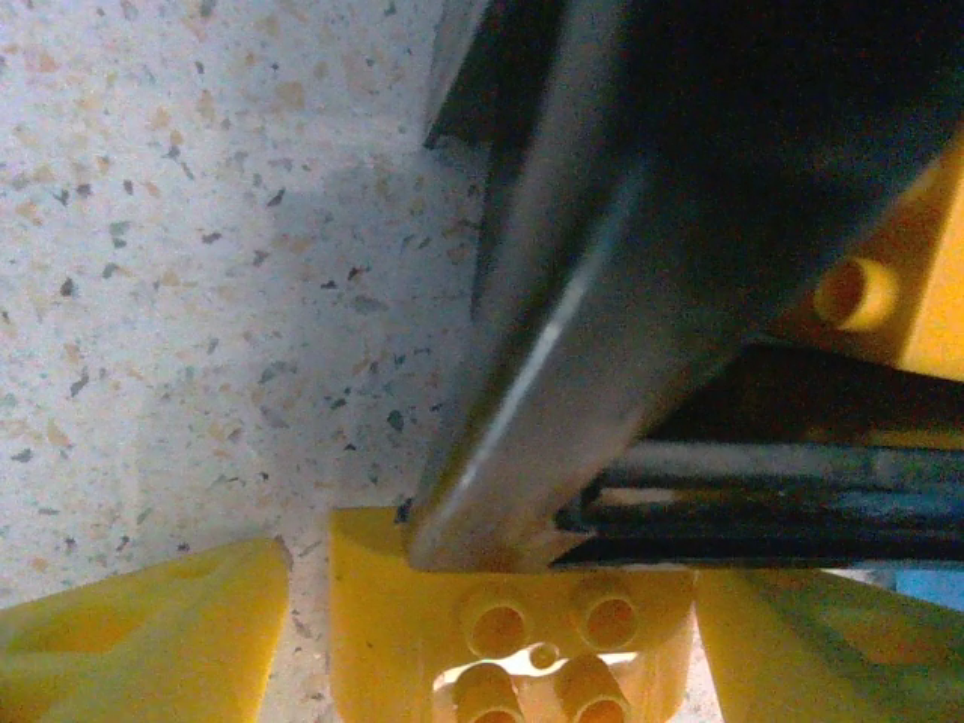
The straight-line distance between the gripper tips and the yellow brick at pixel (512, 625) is 10 millimeters.
